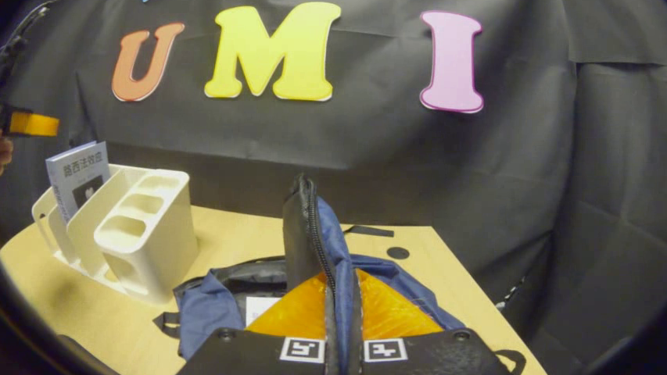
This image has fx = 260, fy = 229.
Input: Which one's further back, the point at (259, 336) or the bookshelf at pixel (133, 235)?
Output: bookshelf at pixel (133, 235)
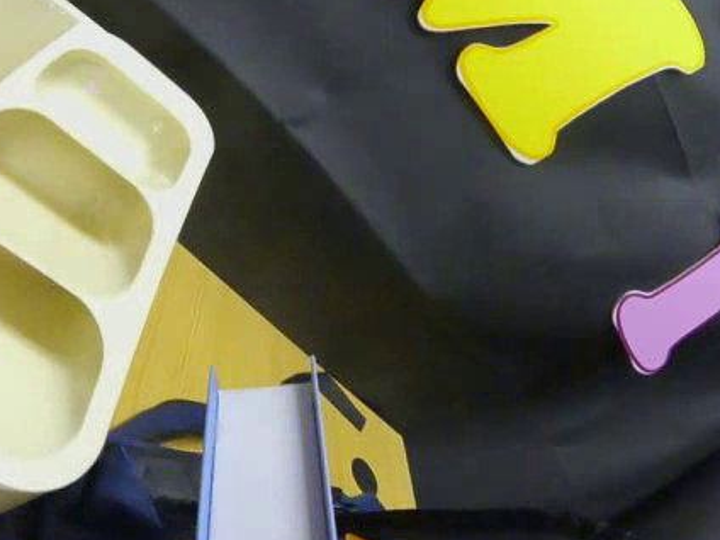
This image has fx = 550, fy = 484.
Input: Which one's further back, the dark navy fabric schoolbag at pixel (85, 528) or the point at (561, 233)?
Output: point at (561, 233)
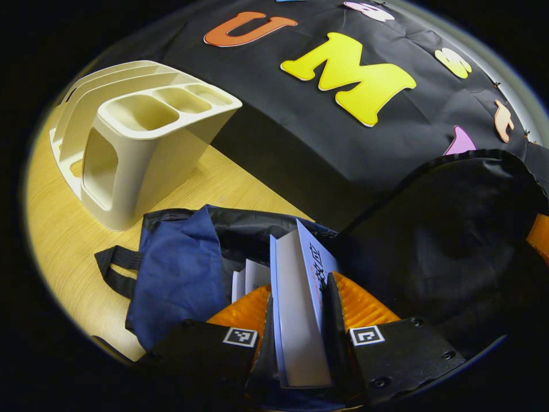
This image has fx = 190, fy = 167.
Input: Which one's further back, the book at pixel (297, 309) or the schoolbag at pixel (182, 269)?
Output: schoolbag
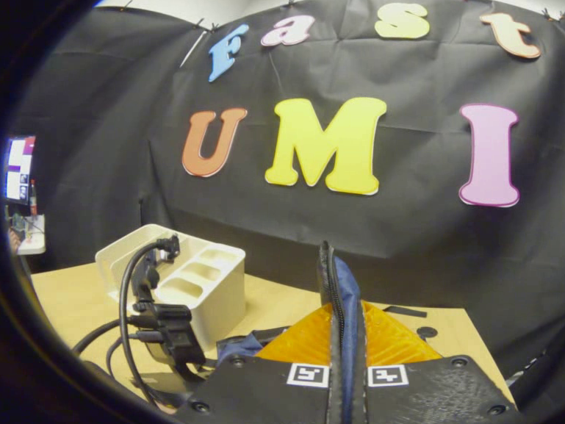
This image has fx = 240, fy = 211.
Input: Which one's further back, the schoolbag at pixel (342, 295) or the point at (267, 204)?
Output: point at (267, 204)
